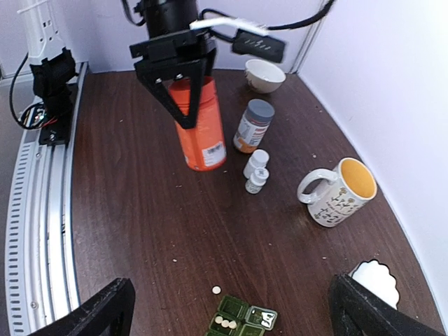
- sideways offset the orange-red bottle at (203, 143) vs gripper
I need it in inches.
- I'd say 1.2 inches left.
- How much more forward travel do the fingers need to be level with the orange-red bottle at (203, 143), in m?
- Roughly 0.198 metres ahead of the tips.
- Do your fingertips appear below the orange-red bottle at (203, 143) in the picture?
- Yes.
